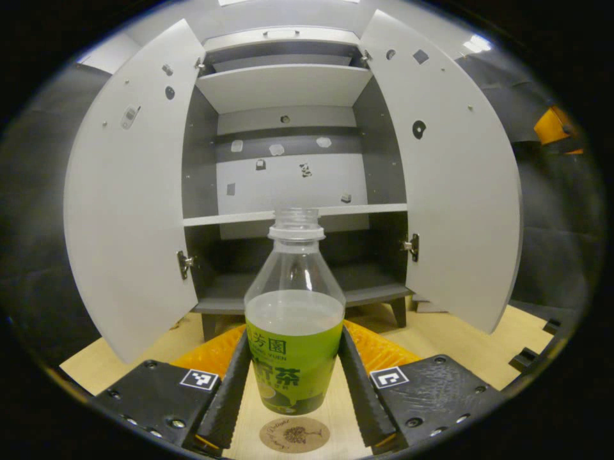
closer to camera: pixel (148,317) or pixel (443,350)? Answer in JSON. Answer: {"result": "pixel (148,317)"}
Checking: how far is pixel (125,194) from my camera right now? I need it in centimetres. Answer in JSON. Answer: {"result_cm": 17.9}
What's farther from the viewpoint: pixel (363,223) or pixel (187,141)? Answer in JSON. Answer: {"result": "pixel (363,223)"}
If you stretched a string from pixel (148,317) straight to pixel (363,223), how long would it be? I need it in centimetres. Answer in JSON. Answer: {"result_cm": 58.8}
how far away is pixel (276,317) from the camera in this shot
I need it in centimetres. Answer in JSON. Answer: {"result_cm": 9.5}
what's the real distance pixel (187,141) to pixel (276,317)
I need it in centimetres. Answer in JSON. Answer: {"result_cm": 45.3}
